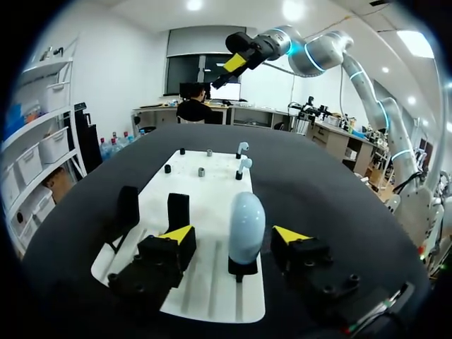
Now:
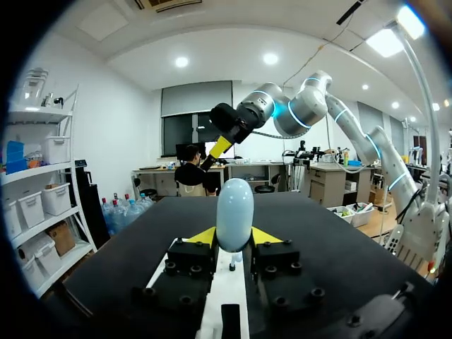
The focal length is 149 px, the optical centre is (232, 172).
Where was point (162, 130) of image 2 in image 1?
[167, 69]
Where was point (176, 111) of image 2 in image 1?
[184, 51]
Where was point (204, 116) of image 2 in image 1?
[212, 58]
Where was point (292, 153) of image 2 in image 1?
[299, 106]
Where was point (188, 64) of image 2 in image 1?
[201, 7]
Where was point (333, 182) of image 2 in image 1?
[335, 144]
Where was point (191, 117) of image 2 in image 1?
[199, 58]
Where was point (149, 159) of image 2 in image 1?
[150, 99]
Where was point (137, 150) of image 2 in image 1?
[139, 89]
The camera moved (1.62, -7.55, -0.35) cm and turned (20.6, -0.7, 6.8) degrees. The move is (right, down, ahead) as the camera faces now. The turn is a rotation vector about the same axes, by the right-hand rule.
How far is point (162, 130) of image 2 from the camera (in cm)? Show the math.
Same point in image 1: (167, 69)
Lens distortion: too large to triangulate
Depth by eye ~ 294.9 cm
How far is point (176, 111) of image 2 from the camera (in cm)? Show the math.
Same point in image 1: (184, 51)
Lens distortion: too large to triangulate
Depth by eye ~ 286.3 cm
